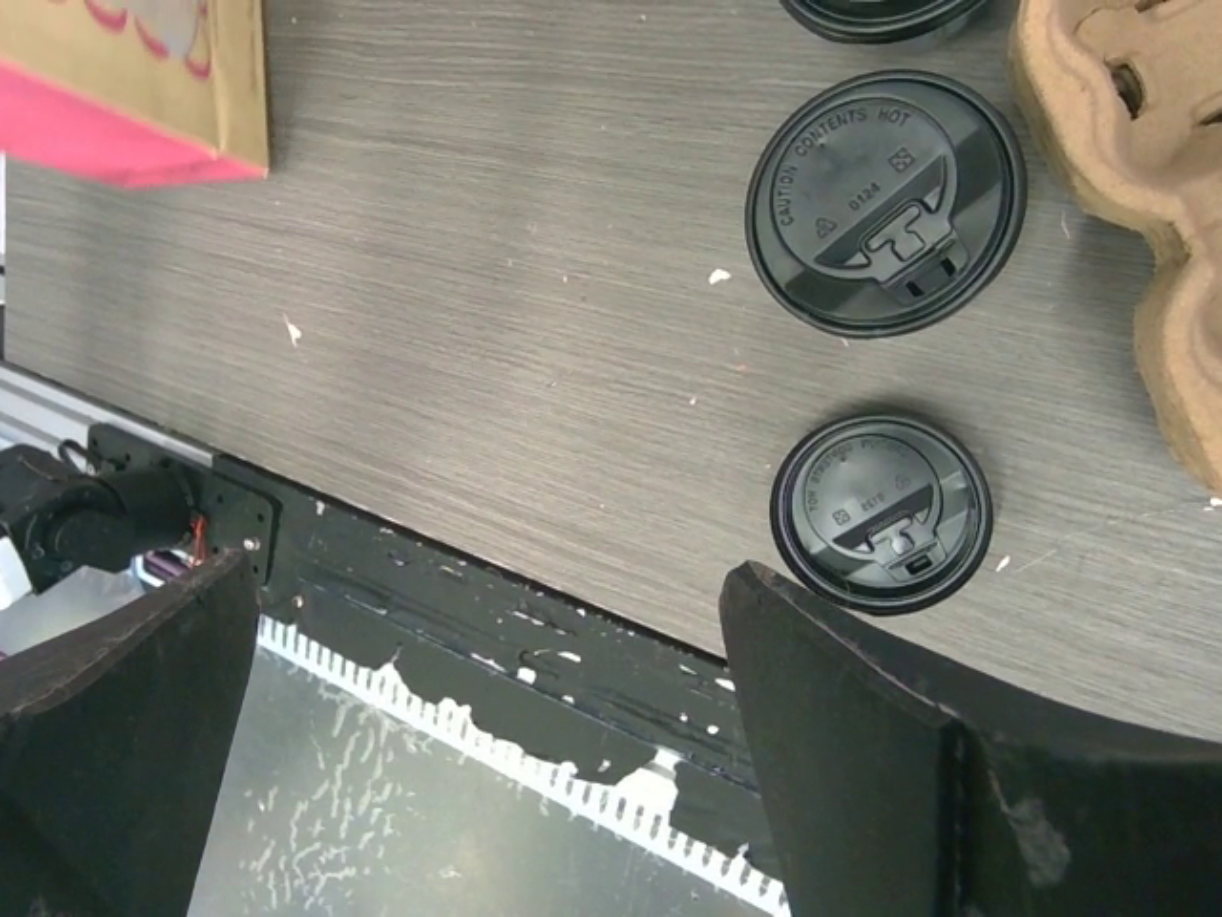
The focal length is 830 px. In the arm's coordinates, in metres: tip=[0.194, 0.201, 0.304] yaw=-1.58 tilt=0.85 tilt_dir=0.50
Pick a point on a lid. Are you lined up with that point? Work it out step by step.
Lid: at (886, 186)
Spot straight below the gripper: (792, 421)
Error right in the picture ≈ 0.046 m
Error up in the picture ≈ 0.091 m
Picture right, in the arm's axes = (cos(yaw), sin(yaw)) = (cos(-1.58), sin(-1.58)) = (-0.009, -1.000)
Picture up, in the arm's axes = (-sin(yaw), cos(yaw)) = (1.000, -0.009)
Move = error right × picture right + error up × picture up = 0.046 × (-0.009, -1.000) + 0.091 × (1.000, -0.009) = (0.091, -0.047) m
Goal = tip + move = (0.194, 0.201) + (0.091, -0.047) = (0.285, 0.154) m
Length of the move = √(0.091² + (-0.047)²) = 0.102 m
Lined up (within 0.02 m)? 0.102 ≥ 0.02, so no
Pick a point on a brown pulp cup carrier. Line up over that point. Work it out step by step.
Brown pulp cup carrier: at (1169, 86)
Spot straight below the gripper: (792, 421)
Error right in the picture ≈ 0.128 m
Error up in the picture ≈ 0.126 m
Picture right, in the arm's axes = (cos(yaw), sin(yaw)) = (cos(-1.58), sin(-1.58)) = (-0.009, -1.000)
Picture up, in the arm's axes = (-sin(yaw), cos(yaw)) = (1.000, -0.009)
Move = error right × picture right + error up × picture up = 0.128 × (-0.009, -1.000) + 0.126 × (1.000, -0.009) = (0.125, -0.129) m
Goal = tip + move = (0.194, 0.201) + (0.125, -0.129) = (0.319, 0.072) m
Length of the move = √(0.125² + (-0.129)²) = 0.180 m
Lined up to begin with (within 0.02 m)? 0.180 ≥ 0.02, so no
